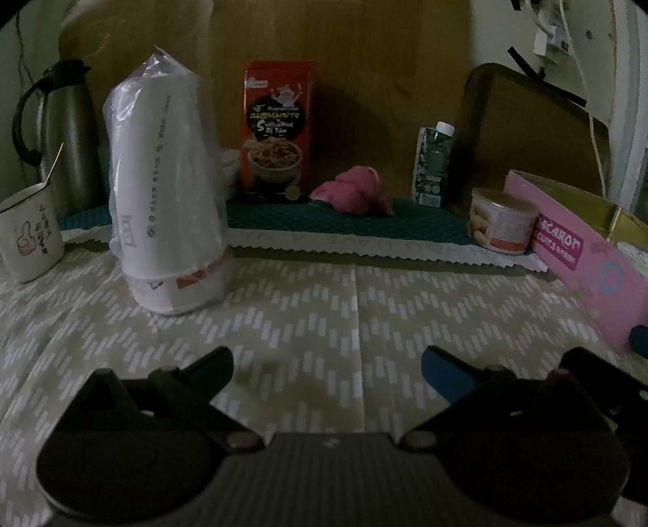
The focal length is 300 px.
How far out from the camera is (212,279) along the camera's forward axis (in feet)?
0.596

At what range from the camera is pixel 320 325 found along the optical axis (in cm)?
17.7

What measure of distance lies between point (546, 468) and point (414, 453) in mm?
29

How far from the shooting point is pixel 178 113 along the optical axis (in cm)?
13.1

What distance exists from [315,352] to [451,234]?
0.722 feet

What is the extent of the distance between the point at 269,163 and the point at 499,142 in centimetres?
35.7

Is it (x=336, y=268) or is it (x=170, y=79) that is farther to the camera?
(x=336, y=268)

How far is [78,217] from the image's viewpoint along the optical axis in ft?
0.998

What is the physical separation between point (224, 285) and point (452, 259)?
19.4cm

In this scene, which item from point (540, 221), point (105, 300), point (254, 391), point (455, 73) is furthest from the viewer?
point (455, 73)

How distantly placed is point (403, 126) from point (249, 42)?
267mm

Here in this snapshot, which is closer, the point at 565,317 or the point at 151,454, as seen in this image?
the point at 151,454

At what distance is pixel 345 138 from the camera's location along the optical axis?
0.416m

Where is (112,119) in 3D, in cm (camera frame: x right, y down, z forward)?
(-12.5, -9.0, 12.0)

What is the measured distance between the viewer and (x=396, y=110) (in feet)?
1.286

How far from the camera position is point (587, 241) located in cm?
19.7

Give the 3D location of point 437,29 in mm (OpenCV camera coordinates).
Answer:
(157, -367, 312)

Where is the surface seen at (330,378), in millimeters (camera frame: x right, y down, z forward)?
(-1, 51, 146)

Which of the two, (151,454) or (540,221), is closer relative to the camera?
(151,454)

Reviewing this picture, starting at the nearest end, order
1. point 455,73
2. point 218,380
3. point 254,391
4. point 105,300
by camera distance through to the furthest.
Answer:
point 218,380, point 254,391, point 105,300, point 455,73

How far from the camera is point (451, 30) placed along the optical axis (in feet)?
1.022

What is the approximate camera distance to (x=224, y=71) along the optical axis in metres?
0.354
